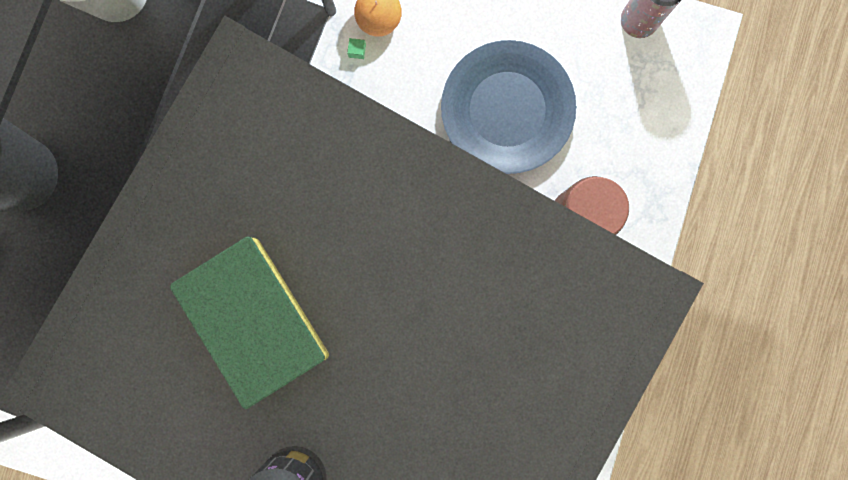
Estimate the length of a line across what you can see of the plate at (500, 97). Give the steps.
Physical span ~ 17.7 cm
Edge pixels: (452, 71), (569, 136)
Span in the image = sqrt((569 - 452)**2 + (136 - 71)**2) = 134 px
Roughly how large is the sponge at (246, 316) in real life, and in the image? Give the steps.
Physical span ~ 9.8 cm
Edge pixels: (211, 259), (287, 383)
Span in the image = sqrt((287 - 211)**2 + (383 - 259)**2) = 145 px
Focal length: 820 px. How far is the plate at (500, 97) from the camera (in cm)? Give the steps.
Distance from the camera = focal length * physical span / span in the image = 820 * 17.7 / 134 = 108.3 cm
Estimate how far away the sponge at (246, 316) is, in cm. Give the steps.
Distance from the camera = focal length * physical span / span in the image = 820 * 9.8 / 145 = 55.4 cm
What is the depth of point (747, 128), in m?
1.829
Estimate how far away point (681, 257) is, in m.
1.814
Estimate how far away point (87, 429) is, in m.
0.573
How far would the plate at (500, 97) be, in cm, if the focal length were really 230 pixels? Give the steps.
Distance from the camera = focal length * physical span / span in the image = 230 * 17.7 / 134 = 30.4 cm
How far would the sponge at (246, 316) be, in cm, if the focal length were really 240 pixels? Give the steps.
Distance from the camera = focal length * physical span / span in the image = 240 * 9.8 / 145 = 16.2 cm
